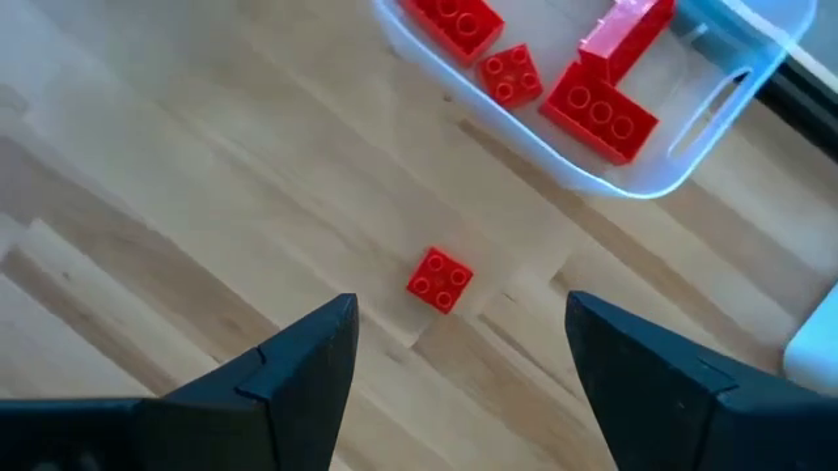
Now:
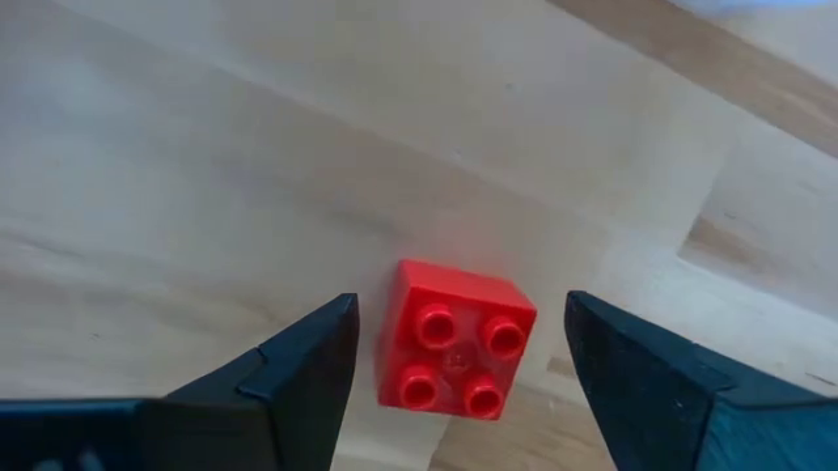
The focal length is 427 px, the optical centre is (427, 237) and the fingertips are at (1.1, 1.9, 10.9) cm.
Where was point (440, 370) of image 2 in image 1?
[432, 280]
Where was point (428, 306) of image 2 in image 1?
[435, 254]
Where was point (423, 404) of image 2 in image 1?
[421, 291]
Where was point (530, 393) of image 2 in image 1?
[465, 323]
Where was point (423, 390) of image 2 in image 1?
[423, 284]
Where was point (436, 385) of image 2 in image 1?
[429, 284]
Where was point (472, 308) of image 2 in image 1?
[452, 258]
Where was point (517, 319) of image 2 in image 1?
[465, 272]
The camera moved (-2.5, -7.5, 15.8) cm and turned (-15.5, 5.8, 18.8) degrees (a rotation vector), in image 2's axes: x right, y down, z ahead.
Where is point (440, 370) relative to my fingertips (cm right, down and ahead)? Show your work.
Match in image 1: (432, 280)
Lens distortion: small
Without the rotation = (432, 280) rotated by (15.5, -5.8, -18.8) degrees = (384, 169)
Disparity in y = 169 − 370 = -201 px
Pixels from centre = 169 − 237 = -68 px
Depth = (focal length × move down − pixels from centre × move ahead) / disparity = (427 × (-7.5) − (-68) × 15.8) / (-201) = (-3202.5 − (-1074.4)) / (-201) = -2128.1 / (-201) = 10.6 cm
Right of the camera = (x − centre x) × depth / focal length = (440 − 427) × 10.6 / 427 = 0.3 cm
Down from the camera = (y − centre y) × depth / focal length = (370 − 237) × 10.6 / 427 = 3.3 cm
From the fingertips = (right, down, depth) − fingertips = (0.3, 3.3, 10.6) − (1.1, 1.9, 10.9) = (-0.8, 1.4, -0.3) cm
Would closing now pinch that exact spot? maybe
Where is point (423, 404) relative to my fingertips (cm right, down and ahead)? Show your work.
Match in image 1: (421, 291)
Lens distortion: small
Without the rotation = (421, 291) rotated by (15.5, -5.8, -18.8) degrees = (377, 183)
Disparity in y = 183 − 404 = -221 px
Pixels from centre = 183 − 237 = -54 px
Depth = (focal length × move down − pixels from centre × move ahead) / disparity = (427 × (-7.5) − (-54) × 15.8) / (-221) = (-3202.5 − (-853.2)) / (-221) = -2349.3 / (-221) = 10.6 cm
Right of the camera = (x − centre x) × depth / focal length = (423 − 427) × 10.6 / 427 = -0.1 cm
Down from the camera = (y − centre y) × depth / focal length = (404 − 237) × 10.6 / 427 = 4.1 cm
From the fingertips = (right, down, depth) − fingertips = (-0.1, 4.1, 10.6) − (1.1, 1.9, 10.9) = (-1.2, 2.2, -0.3) cm
Would closing now pinch that exact spot? no
